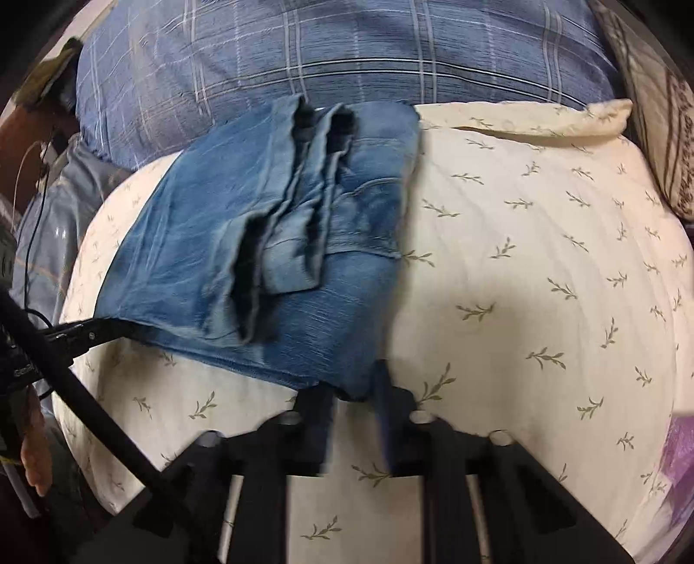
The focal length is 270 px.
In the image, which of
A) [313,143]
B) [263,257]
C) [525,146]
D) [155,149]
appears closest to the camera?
[263,257]

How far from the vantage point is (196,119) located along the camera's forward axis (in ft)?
0.869

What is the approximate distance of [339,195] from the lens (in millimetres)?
117

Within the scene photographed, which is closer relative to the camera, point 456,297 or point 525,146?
point 456,297

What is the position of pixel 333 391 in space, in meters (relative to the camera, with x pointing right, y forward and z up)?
(-0.007, 0.098, -0.037)

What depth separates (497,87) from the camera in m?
0.179

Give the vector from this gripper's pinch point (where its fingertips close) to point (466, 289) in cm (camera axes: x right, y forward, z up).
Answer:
(6.0, 0.5, 3.9)

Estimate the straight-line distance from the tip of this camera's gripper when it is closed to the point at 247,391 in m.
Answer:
0.060

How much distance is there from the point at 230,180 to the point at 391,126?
0.364 ft

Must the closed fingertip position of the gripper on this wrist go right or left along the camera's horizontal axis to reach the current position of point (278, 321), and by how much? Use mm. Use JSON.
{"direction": "left", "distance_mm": 28}

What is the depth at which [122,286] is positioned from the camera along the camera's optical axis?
0.394 feet

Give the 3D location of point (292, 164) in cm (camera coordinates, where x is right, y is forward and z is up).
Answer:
(-2.8, 11.7, 6.3)

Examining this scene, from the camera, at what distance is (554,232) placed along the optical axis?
139 mm

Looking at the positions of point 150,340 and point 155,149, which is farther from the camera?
point 155,149

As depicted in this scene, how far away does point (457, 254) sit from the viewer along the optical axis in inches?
5.67

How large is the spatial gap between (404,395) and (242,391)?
8.9 centimetres

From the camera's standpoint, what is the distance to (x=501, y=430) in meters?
0.102

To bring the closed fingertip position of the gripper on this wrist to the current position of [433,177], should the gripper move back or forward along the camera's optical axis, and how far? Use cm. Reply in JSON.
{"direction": "forward", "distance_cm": 4.7}

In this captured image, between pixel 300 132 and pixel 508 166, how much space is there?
0.526ft

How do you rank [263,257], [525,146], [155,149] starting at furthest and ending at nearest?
[155,149], [525,146], [263,257]

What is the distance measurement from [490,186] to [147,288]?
22.8 centimetres

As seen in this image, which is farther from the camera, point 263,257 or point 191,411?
point 191,411

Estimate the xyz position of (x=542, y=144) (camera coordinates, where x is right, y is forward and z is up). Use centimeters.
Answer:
(18.1, 17.5, 14.2)

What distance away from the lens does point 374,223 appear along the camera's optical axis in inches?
4.58

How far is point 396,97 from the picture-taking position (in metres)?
0.227

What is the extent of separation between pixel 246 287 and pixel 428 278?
3.68 inches

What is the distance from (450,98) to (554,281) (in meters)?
0.217
